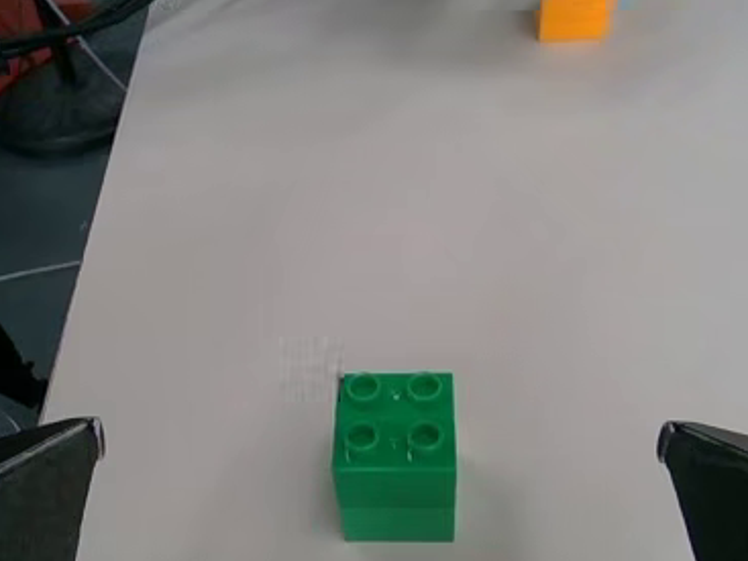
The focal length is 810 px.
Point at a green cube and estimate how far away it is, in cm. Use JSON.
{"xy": [396, 439], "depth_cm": 19.7}
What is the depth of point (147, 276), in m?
0.305
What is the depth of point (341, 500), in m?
0.204
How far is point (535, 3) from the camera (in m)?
0.397
